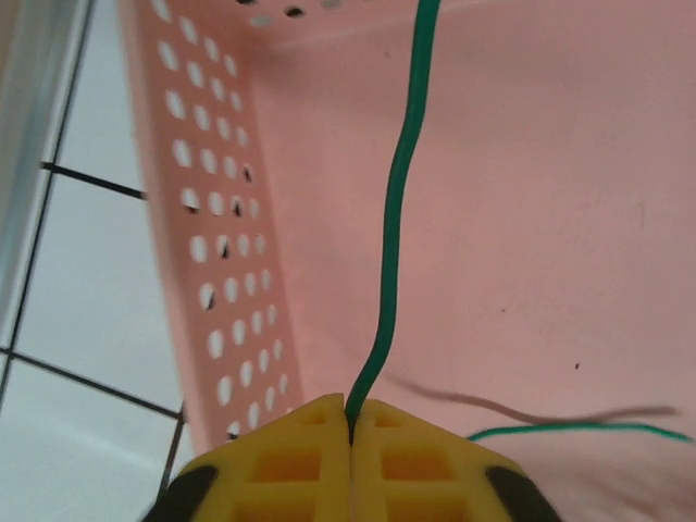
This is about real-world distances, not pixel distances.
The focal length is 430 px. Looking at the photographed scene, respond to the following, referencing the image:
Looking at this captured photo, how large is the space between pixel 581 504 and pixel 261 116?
0.720ft

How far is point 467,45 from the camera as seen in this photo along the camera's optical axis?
0.177 metres

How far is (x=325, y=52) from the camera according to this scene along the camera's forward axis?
18.4 centimetres

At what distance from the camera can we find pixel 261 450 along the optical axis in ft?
0.232

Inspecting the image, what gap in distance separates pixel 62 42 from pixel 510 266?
0.803ft

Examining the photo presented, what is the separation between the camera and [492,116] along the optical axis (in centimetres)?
17.9

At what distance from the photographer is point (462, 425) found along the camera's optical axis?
190mm

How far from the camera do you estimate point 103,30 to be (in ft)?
0.689

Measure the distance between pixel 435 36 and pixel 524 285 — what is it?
0.364 feet

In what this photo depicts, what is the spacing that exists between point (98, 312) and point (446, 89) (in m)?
0.199

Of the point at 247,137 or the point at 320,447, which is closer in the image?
the point at 320,447

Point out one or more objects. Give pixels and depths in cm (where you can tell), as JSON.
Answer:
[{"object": "pink perforated plastic basket", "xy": [216, 272], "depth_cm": 14.3}, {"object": "thin green cable", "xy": [389, 249]}]

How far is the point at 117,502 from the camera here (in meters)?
0.221

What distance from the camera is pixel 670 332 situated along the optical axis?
176 millimetres

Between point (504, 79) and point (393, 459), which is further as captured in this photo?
point (504, 79)

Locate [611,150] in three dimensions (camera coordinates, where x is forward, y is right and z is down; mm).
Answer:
(174, 109, -46)

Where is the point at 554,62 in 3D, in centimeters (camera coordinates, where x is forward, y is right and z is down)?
(17.4, 8.5, -8.2)

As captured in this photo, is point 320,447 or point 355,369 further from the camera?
point 355,369
